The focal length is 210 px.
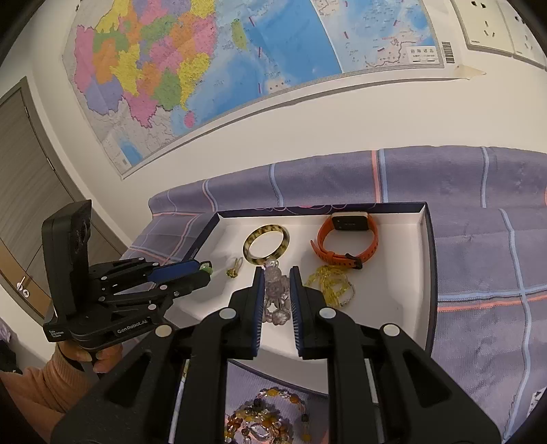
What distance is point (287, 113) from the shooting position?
0.906ft

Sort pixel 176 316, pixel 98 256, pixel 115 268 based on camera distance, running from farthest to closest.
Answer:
pixel 98 256
pixel 176 316
pixel 115 268

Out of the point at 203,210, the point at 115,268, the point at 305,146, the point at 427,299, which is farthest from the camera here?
the point at 203,210

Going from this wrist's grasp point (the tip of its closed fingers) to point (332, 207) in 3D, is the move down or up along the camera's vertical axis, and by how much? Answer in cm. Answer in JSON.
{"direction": "up", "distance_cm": 5.1}

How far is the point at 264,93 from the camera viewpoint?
262 millimetres

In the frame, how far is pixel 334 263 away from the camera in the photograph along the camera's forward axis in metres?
0.201

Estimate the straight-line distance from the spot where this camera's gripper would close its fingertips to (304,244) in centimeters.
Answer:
12.3

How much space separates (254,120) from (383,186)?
0.720 feet

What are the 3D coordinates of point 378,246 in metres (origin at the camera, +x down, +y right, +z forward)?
(0.028, 0.108, 0.200)

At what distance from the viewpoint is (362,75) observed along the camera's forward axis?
19.6 centimetres

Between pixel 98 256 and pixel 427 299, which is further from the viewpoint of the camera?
pixel 98 256

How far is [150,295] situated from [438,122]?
370 millimetres

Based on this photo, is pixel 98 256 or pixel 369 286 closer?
pixel 369 286

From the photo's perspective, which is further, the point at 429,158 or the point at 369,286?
the point at 429,158

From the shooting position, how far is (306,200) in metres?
0.339

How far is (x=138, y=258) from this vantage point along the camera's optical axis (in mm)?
204

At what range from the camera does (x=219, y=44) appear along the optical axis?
21.6 cm

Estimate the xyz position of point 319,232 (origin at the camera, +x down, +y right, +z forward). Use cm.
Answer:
(1.4, 4.9, 22.9)

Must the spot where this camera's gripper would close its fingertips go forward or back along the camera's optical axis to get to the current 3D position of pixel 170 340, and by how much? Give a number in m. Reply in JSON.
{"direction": "back", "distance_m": 0.070}

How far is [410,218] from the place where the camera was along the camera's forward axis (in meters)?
0.194

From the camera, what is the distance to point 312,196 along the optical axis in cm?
33.1

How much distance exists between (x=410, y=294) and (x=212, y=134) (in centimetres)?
38.3

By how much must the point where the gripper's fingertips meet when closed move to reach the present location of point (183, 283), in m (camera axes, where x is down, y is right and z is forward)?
(0.022, -0.086, 0.045)

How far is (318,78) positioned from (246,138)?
0.524ft

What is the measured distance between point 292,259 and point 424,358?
196mm

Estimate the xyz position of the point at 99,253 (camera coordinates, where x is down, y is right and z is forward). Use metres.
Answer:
(0.234, -1.236, 1.070)

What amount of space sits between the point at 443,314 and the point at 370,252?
0.097m
